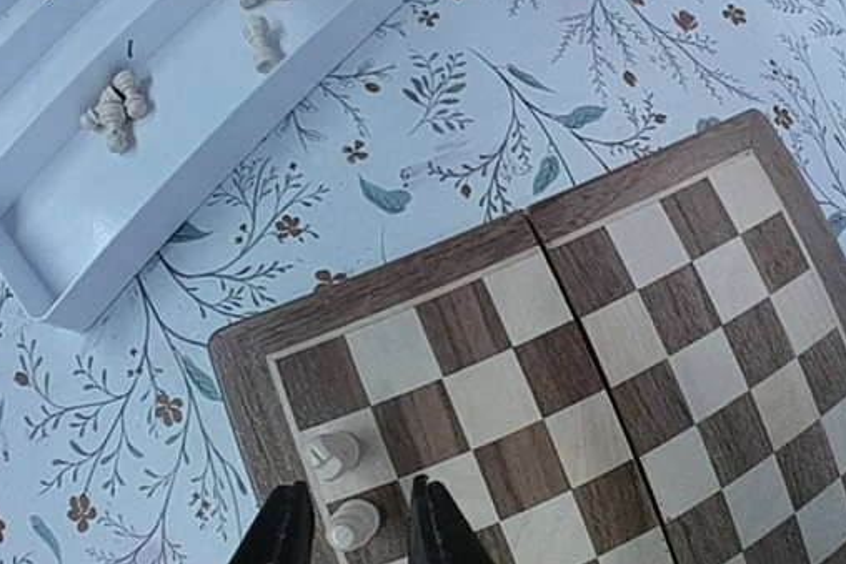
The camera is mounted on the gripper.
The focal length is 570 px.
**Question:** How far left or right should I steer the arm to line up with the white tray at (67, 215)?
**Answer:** left: 0.156 metres

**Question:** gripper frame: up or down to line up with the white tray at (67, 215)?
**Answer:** down

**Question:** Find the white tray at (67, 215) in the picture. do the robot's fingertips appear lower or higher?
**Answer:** lower

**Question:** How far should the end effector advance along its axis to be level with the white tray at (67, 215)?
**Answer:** approx. 0.200 metres

